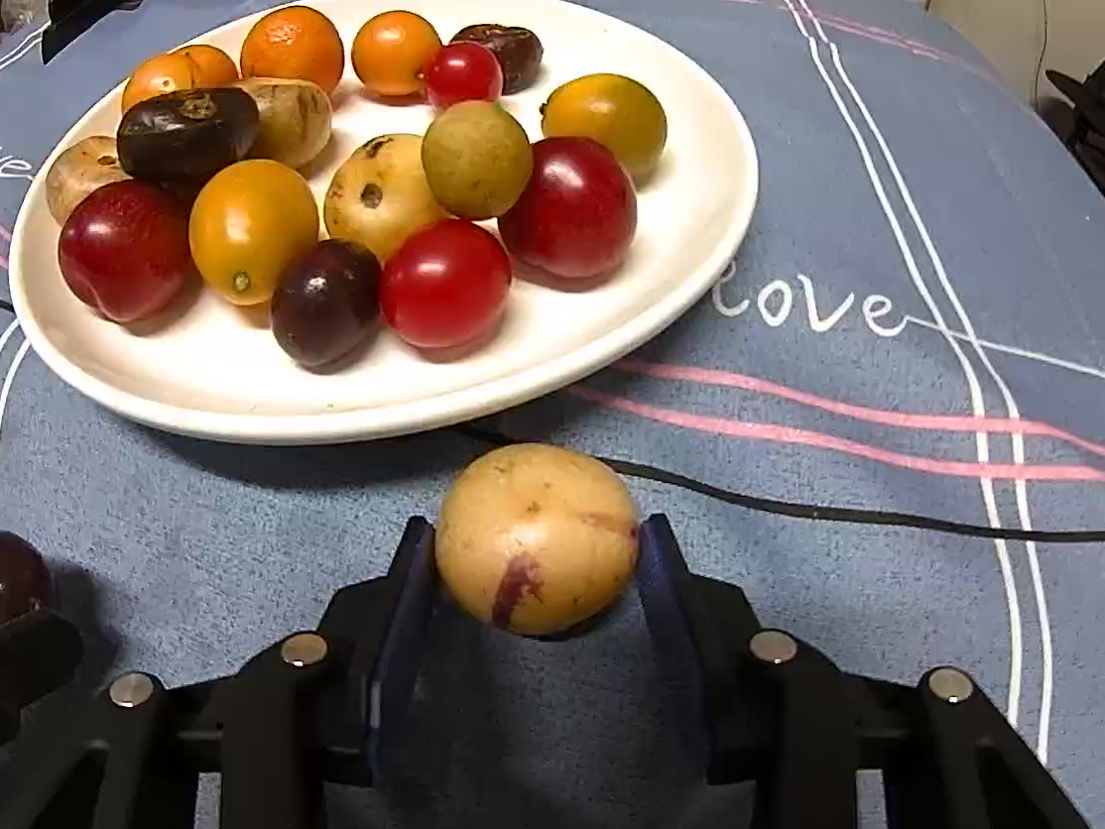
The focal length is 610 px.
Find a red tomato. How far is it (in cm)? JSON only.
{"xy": [447, 279], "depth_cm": 13.5}
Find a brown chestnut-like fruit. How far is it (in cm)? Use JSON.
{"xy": [513, 47], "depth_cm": 22.5}
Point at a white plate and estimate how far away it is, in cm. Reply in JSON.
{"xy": [210, 373], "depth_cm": 14.5}
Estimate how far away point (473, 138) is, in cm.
13.0
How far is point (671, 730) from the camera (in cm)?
10.8
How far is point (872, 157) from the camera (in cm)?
22.9
